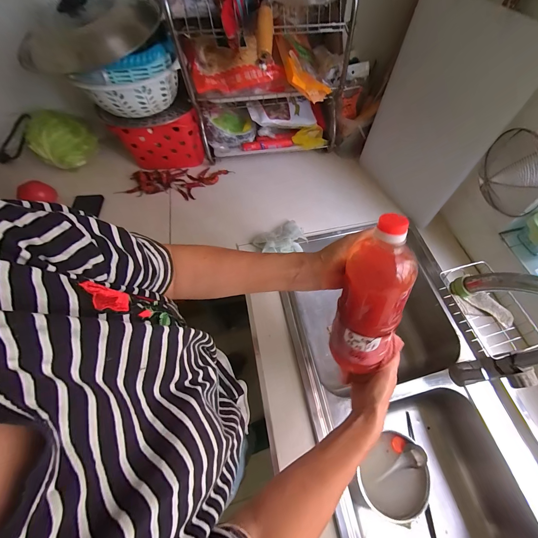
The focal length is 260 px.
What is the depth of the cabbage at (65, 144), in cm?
79.3
